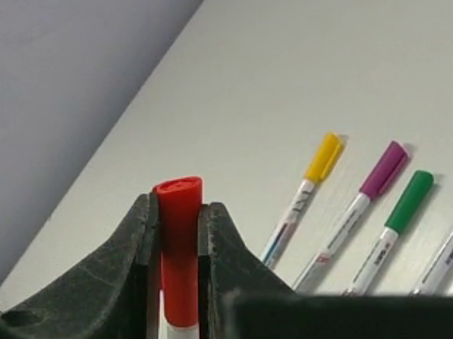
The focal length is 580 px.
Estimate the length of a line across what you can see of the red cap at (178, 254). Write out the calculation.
True span: about 4.0 cm
Endpoints: (178, 179), (178, 326)
Apparent span = 326 - 179 = 147 px
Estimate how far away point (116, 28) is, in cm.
79.3
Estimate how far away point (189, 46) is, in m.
0.74
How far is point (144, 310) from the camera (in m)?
0.10
